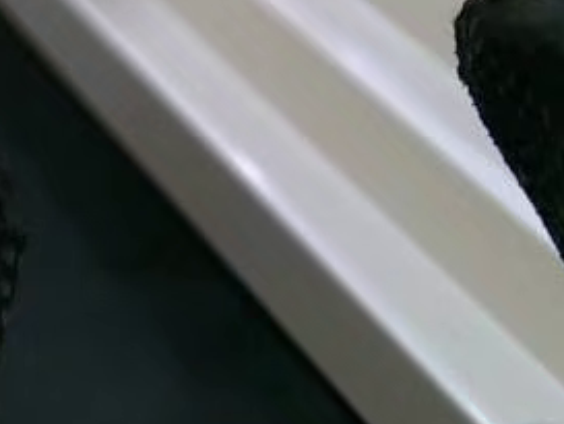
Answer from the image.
Question: How far away from the viewer does pixel (19,46) sit, in metres? Format: JSON
Answer: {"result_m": 0.231}

Question: what depth is pixel (273,387) at
Answer in metres. Format: JSON
Answer: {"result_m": 0.196}

Question: How far away from the viewer does pixel (184,220) sit, in metres? Format: JSON
Answer: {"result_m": 0.211}

Question: Where along the depth axis is pixel (81,116), counting from the camera, in metres? Format: JSON
Answer: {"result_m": 0.222}

Question: distance camera pixel (44,79)
Answer in metres. Format: JSON
Answer: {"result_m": 0.226}

